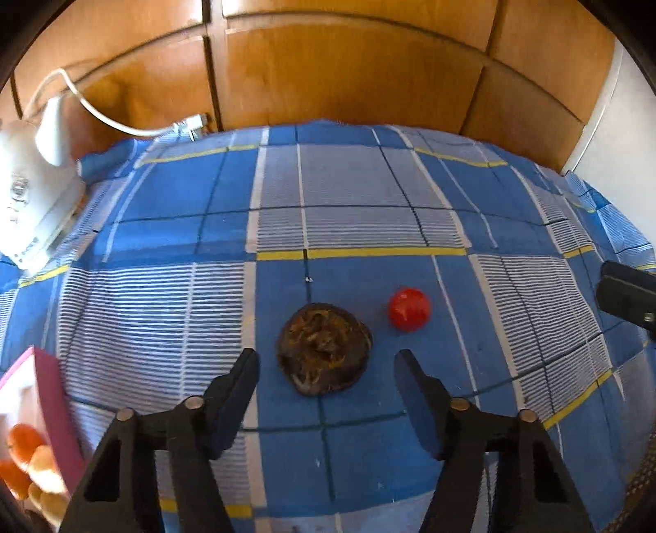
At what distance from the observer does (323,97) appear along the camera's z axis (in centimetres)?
27.3

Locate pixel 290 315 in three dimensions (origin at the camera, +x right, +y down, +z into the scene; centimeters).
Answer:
(-2.1, 1.7, 14.9)

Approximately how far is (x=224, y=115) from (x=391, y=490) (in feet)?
1.396

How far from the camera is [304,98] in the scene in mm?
271

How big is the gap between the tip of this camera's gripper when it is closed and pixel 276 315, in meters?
0.038

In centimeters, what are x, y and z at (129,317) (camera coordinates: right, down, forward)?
(-13.4, 2.1, 13.2)

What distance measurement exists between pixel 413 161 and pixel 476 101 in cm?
21.8

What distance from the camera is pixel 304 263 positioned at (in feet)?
0.550

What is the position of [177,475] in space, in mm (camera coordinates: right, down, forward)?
(-36, 46, 40)

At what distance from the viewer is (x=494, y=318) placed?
0.157m

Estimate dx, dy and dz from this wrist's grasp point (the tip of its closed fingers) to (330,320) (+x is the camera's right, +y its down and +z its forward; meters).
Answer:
(0.002, -0.018, -0.005)

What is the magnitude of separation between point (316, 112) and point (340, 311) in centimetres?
30.4

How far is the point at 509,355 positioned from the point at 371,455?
0.120m

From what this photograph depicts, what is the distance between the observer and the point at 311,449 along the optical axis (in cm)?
10.9

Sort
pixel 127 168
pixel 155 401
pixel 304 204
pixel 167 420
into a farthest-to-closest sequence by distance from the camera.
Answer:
pixel 127 168 > pixel 304 204 > pixel 155 401 > pixel 167 420

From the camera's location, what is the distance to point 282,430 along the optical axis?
0.373 ft

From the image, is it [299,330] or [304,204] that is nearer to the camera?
[299,330]

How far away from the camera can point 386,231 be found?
7.44 inches

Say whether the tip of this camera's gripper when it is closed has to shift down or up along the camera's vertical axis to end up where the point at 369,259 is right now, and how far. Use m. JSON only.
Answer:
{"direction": "up", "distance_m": 0.053}

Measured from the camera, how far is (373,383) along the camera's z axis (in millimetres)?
131

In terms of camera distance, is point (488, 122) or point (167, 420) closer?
point (167, 420)

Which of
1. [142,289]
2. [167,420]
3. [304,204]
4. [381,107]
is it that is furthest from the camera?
[381,107]

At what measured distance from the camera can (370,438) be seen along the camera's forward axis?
0.375 feet

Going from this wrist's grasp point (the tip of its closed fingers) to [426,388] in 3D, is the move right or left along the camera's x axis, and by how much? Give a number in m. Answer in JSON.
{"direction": "right", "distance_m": 0.037}

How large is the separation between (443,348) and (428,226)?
10.5 cm

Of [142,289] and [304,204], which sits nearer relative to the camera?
[142,289]

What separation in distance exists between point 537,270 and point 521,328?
83mm
